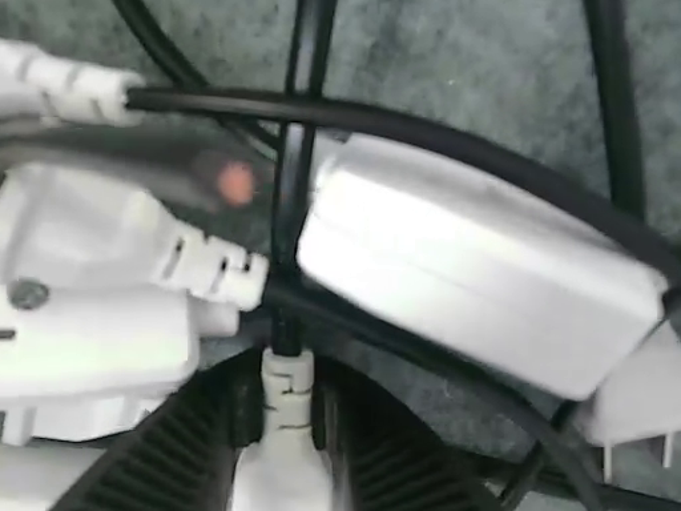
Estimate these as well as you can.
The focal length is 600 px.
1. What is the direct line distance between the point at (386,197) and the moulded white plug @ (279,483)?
6.4 cm
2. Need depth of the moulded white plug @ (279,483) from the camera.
12.1 cm
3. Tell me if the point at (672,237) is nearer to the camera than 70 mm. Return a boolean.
false
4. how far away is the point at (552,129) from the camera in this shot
13.0 cm
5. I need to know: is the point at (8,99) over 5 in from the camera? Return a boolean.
false
